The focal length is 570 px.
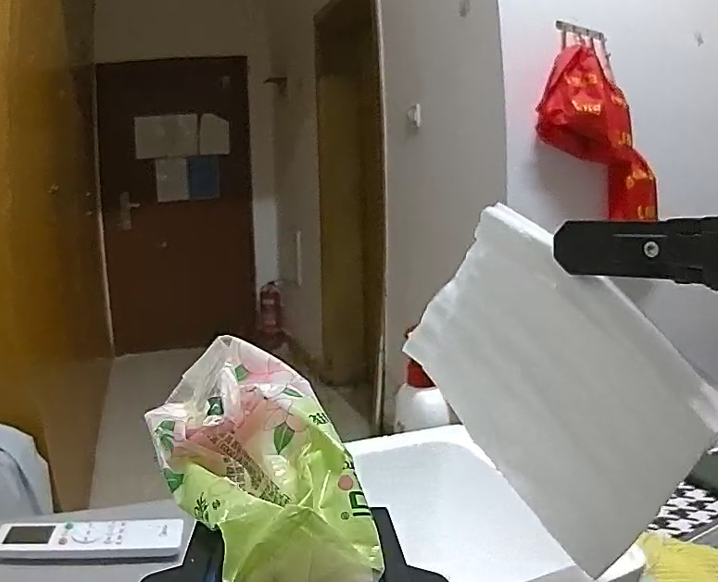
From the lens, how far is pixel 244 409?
11.5cm

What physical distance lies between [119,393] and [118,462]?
89.3cm

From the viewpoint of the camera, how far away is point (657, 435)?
16.9 centimetres

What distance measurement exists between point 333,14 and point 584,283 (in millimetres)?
2784

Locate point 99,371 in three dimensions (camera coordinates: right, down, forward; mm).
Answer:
(-1355, 399, 2751)

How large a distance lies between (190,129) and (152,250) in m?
0.88

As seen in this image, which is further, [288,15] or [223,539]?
[288,15]

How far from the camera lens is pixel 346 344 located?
10.116ft

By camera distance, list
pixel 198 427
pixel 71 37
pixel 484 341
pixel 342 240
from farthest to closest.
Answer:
pixel 342 240 > pixel 71 37 > pixel 484 341 > pixel 198 427

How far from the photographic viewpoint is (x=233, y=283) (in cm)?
394.5

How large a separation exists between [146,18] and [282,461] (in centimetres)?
410.6

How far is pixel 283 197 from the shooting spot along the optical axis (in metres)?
3.72

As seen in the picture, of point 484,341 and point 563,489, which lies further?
point 484,341

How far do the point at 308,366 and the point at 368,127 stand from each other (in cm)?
151.7

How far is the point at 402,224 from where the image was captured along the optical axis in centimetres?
214.6

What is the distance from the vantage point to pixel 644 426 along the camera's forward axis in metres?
0.17

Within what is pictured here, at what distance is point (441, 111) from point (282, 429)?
72.04 inches

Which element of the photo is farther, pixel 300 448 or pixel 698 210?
pixel 698 210

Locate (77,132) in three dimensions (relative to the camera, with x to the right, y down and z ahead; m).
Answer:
(-1.376, -0.844, 2.549)

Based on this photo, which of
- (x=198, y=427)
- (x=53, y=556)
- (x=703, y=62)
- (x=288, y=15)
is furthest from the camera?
(x=288, y=15)

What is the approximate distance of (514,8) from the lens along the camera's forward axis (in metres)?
1.45

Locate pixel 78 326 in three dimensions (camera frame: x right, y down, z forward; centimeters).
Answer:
(-117.5, 12.3, 219.5)

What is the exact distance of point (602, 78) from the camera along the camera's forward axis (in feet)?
4.83
